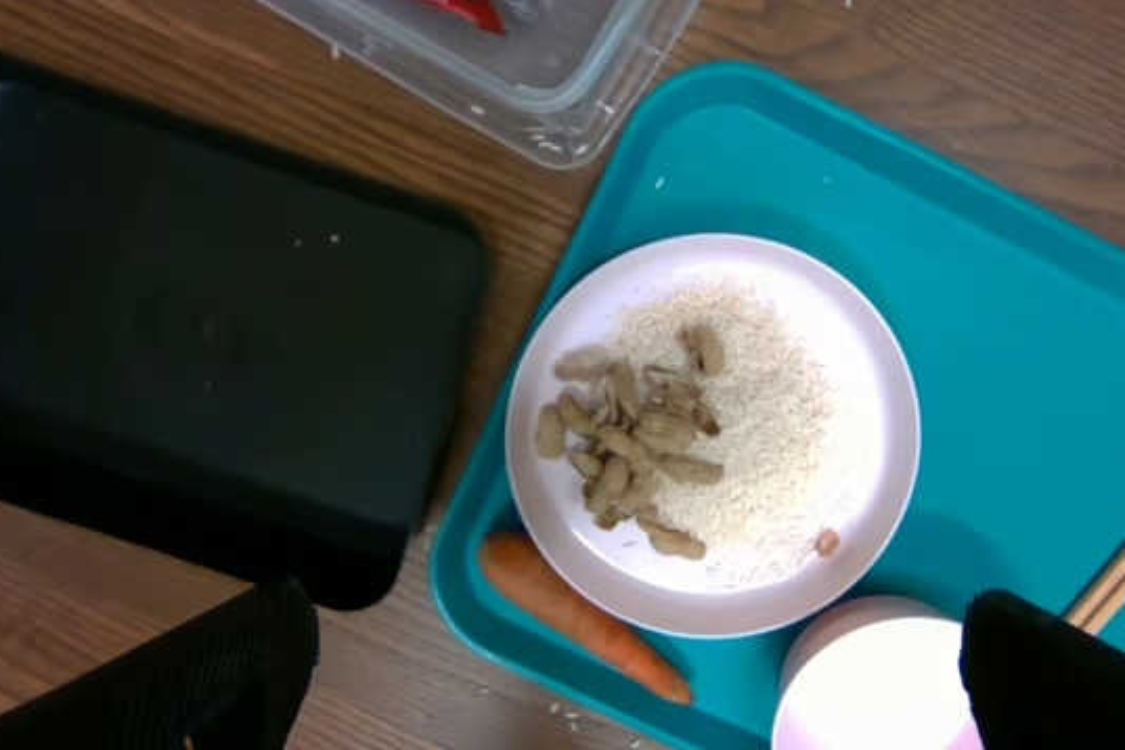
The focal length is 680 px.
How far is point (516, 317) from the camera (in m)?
0.323
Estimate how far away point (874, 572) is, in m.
0.333
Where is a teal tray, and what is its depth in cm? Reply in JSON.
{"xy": [1088, 365], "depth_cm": 31.8}
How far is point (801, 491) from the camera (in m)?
0.322
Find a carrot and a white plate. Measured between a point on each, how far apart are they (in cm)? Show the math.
Carrot: pixel (516, 568), depth ≈ 31.3 cm
White plate: pixel (646, 585), depth ≈ 33.1 cm
Offset across the image ≈ 6.1 cm
Depth offset = 33.1 - 31.3 = 1.8 cm
Total distance = sqrt(offset across the image^2 + depth offset^2) = sqrt(6.1^2 + 1.8^2) = 6.4 cm
